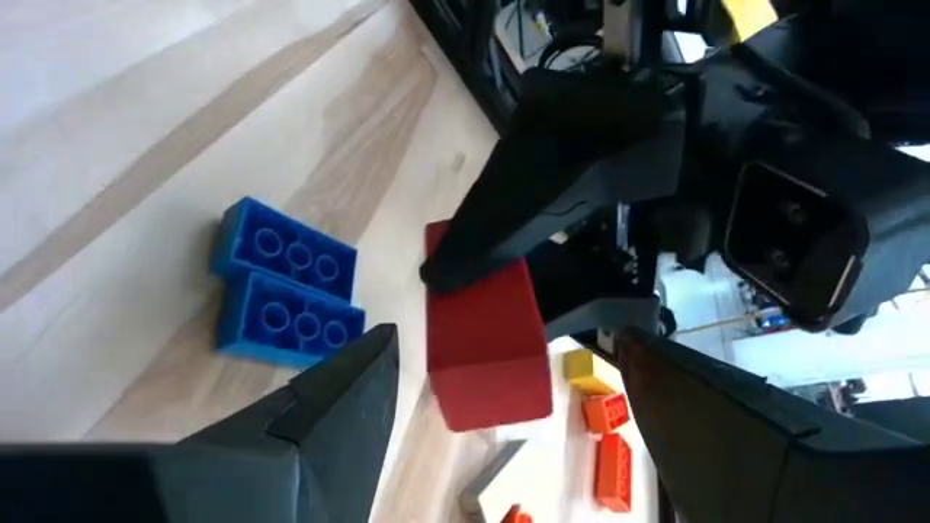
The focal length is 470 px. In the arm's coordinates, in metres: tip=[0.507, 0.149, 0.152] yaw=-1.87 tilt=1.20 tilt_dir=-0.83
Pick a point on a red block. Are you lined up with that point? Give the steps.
Red block: at (486, 333)
Spot straight below the gripper: (468, 355)
Offset right in the picture ≈ 0.005 m
Offset up in the picture ≈ 0.007 m
Picture right, in the arm's axes = (cos(yaw), sin(yaw)) = (cos(-1.87), sin(-1.87)) = (-0.295, -0.956)
Picture up, in the arm's axes = (-sin(yaw), cos(yaw)) = (0.956, -0.295)
Move = offset right × picture right + offset up × picture up = 0.005 × (-0.295, -0.956) + 0.007 × (0.956, -0.295) = (0.005, -0.007) m
Target = tip + move = (0.507, 0.149) + (0.005, -0.007) = (0.512, 0.142) m
Distance to move = √(0.005² + (-0.007)²) = 0.009 m
Lined up (within 0.02 m)? 0.009 < 0.02, so yes
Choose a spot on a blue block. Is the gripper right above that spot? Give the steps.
Blue block: at (266, 244)
Spot straight below the gripper: (468, 355)
Offset right in the picture ≈ -0.005 m
Offset up in the picture ≈ 0.079 m
Picture right, in the arm's axes = (cos(yaw), sin(yaw)) = (cos(-1.87), sin(-1.87)) = (-0.295, -0.956)
Picture up, in the arm's axes = (-sin(yaw), cos(yaw)) = (0.956, -0.295)
Move = offset right × picture right + offset up × picture up = -0.005 × (-0.295, -0.956) + 0.079 × (0.956, -0.295) = (0.077, -0.019) m
Target = tip + move = (0.507, 0.149) + (0.077, -0.019) = (0.584, 0.130) m
Distance to move = √(0.077² + (-0.019)²) = 0.079 m
Lined up (within 0.02 m)? 0.079 ≥ 0.02, so no
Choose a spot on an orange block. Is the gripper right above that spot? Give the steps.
Orange block: at (605, 407)
Spot straight below the gripper: (468, 355)
Offset right in the picture ≈ 0.360 m
Offset up in the picture ≈ 0.085 m (measured parallel to the ground, though from here the point appears below the landing spot)
Picture right, in the arm's axes = (cos(yaw), sin(yaw)) = (cos(-1.87), sin(-1.87)) = (-0.295, -0.956)
Picture up, in the arm's axes = (-sin(yaw), cos(yaw)) = (0.956, -0.295)
Move = offset right × picture right + offset up × picture up = 0.360 × (-0.295, -0.956) + 0.085 × (0.956, -0.295) = (-0.025, -0.369) m
Target = tip + move = (0.507, 0.149) + (-0.025, -0.369) = (0.482, -0.220) m
Distance to move = √((-0.025)² + (-0.369)²) = 0.370 m
Lined up (within 0.02 m)? 0.370 ≥ 0.02, so no
